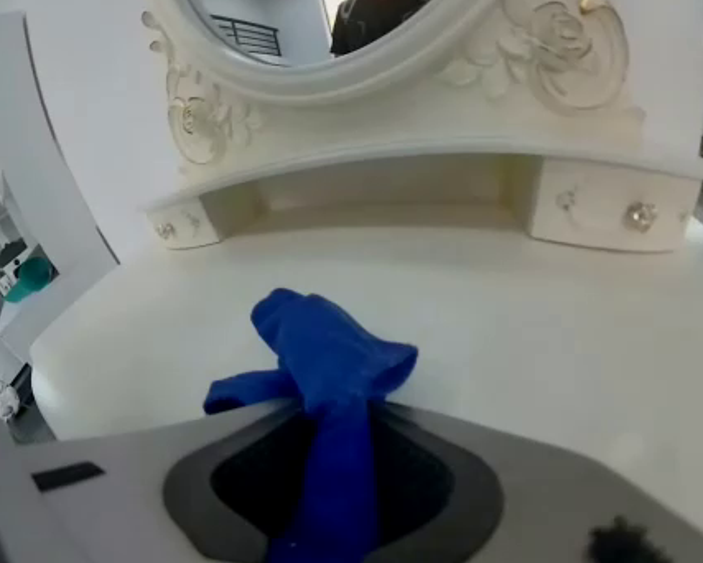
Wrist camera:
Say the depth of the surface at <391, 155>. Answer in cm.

~18.8 cm

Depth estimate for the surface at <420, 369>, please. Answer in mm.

~131 mm

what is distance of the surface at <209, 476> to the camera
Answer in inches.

~1.8 in

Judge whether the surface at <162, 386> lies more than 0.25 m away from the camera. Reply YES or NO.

NO

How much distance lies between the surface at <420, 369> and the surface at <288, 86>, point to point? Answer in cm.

~33.7 cm

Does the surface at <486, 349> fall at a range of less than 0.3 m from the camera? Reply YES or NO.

YES

